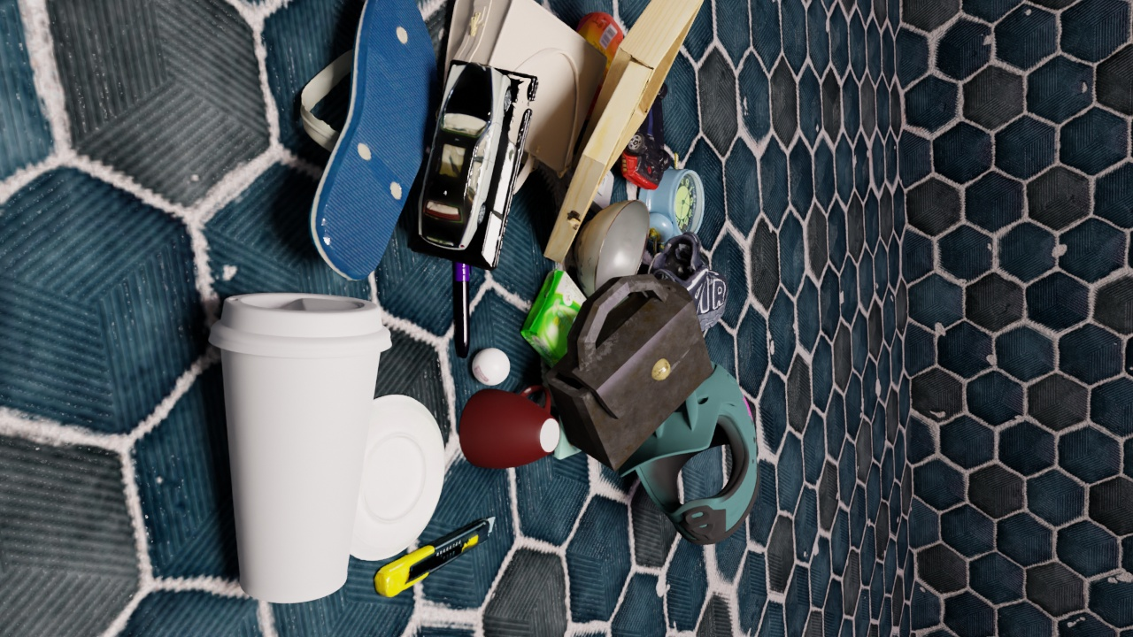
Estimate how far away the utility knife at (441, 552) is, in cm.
83.3
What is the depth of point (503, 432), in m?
0.838
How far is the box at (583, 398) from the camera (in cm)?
100.0
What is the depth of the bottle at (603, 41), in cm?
101.7
